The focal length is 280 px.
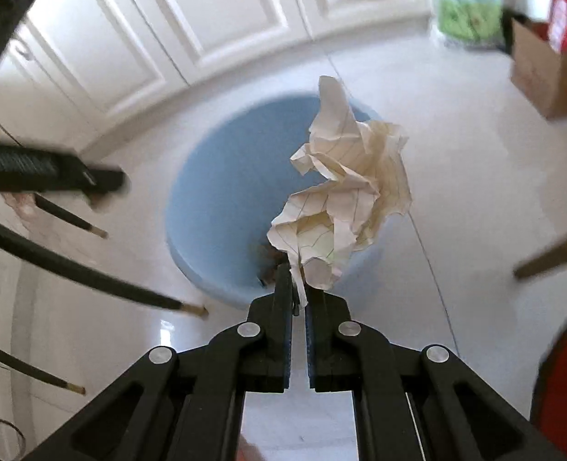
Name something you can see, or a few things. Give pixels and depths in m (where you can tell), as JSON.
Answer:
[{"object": "bin", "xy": [215, 192], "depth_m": 0.345}, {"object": "crumpled cream paper", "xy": [348, 192]}]

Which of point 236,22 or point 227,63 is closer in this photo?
point 236,22

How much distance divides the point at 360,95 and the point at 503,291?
54.4 cm

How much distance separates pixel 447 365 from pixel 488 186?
51.4cm

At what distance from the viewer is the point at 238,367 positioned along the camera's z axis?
0.068 meters

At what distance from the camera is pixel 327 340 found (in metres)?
0.080

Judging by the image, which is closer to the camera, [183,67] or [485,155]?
[485,155]

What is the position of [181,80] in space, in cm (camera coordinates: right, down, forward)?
(-31.7, -44.6, 73.2)

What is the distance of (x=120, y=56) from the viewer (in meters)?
0.605

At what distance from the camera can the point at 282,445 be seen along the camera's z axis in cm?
36.1

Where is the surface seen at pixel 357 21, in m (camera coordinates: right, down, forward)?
(0.208, -0.594, 0.628)

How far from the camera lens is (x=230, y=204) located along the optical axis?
37.3cm

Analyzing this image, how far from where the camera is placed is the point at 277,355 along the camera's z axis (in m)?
0.075

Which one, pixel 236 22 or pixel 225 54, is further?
pixel 225 54

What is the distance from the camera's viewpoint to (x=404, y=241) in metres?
0.445

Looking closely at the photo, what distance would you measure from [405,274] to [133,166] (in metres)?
0.828

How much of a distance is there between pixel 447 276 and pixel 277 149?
328mm

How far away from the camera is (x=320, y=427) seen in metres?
0.360
